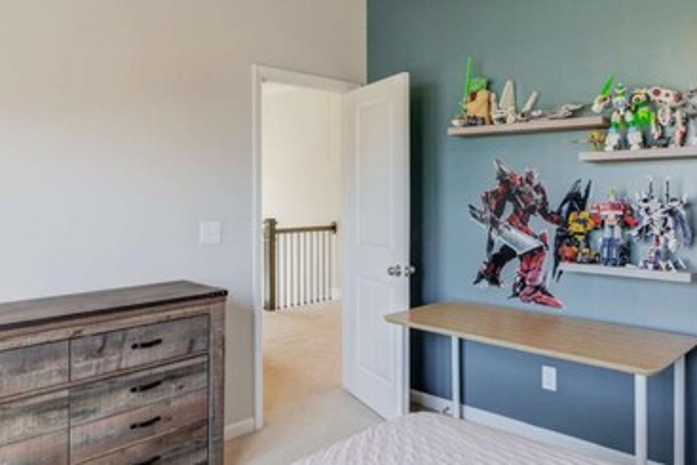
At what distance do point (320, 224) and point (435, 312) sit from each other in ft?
13.9

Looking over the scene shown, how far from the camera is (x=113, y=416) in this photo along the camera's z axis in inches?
96.8

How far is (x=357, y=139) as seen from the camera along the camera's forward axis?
3778 mm

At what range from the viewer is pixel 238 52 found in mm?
3242

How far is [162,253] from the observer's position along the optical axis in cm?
302

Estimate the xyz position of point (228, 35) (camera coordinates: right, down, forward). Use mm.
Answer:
(-664, -1112, 3196)

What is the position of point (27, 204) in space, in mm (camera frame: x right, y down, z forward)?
(-1367, -132, 2564)

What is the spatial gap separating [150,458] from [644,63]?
9.44ft

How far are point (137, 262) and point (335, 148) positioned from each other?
15.0 ft

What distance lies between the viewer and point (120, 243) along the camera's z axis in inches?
113

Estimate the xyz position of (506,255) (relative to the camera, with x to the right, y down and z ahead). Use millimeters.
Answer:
(905, 124, 3244)

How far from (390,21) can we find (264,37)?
0.94 m

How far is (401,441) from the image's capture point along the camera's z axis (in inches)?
66.9

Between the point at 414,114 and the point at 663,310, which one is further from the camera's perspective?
the point at 414,114

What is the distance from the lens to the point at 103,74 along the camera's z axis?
2.74 meters

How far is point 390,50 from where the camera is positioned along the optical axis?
3837 mm

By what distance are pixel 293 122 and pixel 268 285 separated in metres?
2.34

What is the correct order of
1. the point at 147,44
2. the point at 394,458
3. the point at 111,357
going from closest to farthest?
the point at 394,458, the point at 111,357, the point at 147,44

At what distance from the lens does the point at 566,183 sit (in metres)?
2.95

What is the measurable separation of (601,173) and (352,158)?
1640 mm

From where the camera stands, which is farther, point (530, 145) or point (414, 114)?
point (414, 114)

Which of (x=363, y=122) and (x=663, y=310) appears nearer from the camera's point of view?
(x=663, y=310)

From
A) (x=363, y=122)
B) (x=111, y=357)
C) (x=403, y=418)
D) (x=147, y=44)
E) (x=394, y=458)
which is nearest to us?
(x=394, y=458)
